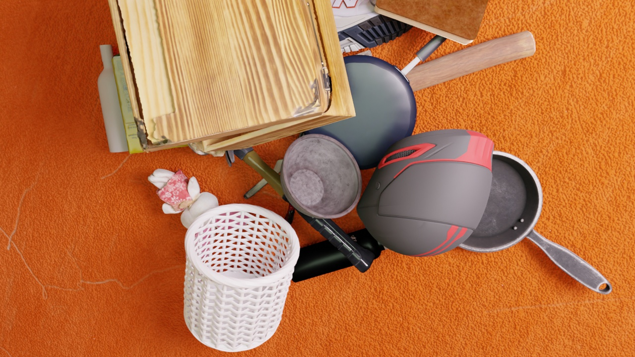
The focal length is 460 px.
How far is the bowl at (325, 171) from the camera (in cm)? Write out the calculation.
Opposite edges: (321, 134), (321, 218)
Real span across the line of sight ≈ 14.1 cm
Span in pixels = 218 - 134 = 84 px
Distance from the camera = focal length × real span / span in pixels = 460 × 14.1 / 84 = 77.2 cm
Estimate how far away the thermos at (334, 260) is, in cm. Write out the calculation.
Opposite edges: (292, 274), (383, 246)
Real span across the line of sight ≈ 18.0 cm
Span in pixels = √((383 - 292)² + (274 - 246)²) = 95 px
Distance from the camera = focal length × real span / span in pixels = 460 × 18.0 / 95 = 87.2 cm
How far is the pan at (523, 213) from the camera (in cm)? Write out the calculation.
Opposite edges: (463, 241), (611, 290)
Real span across the line of sight ≈ 27.9 cm
Span in pixels = √((611 - 463)² + (290 - 241)²) = 156 px
Distance from the camera = focal length × real span / span in pixels = 460 × 27.9 / 156 = 82.3 cm
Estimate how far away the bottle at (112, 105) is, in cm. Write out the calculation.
Opposite edges: (101, 45), (118, 152)
Real span across the line of sight ≈ 20.5 cm
Span in pixels = √((118 - 101)² + (152 - 45)²) = 108 px
Distance from the camera = focal length × real span / span in pixels = 460 × 20.5 / 108 = 87.3 cm
